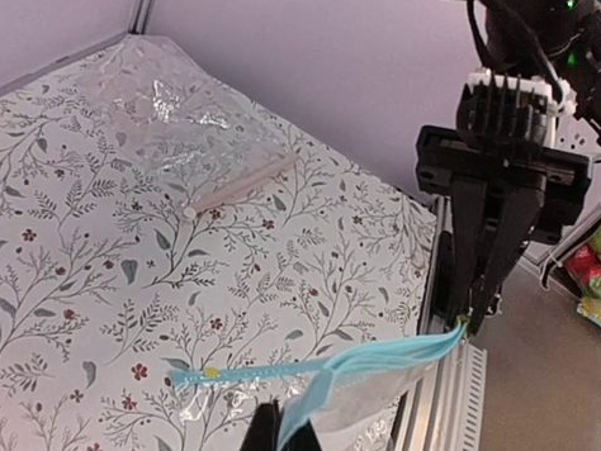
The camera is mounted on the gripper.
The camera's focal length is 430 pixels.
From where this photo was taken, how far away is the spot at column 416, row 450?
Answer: 45.6 cm
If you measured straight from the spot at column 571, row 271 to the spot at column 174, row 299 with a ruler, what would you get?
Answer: 83.9 cm
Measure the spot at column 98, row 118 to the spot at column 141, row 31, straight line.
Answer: 35.8 cm
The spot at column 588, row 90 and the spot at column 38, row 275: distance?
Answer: 52.8 cm
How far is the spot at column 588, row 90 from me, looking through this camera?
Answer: 25.0 cm
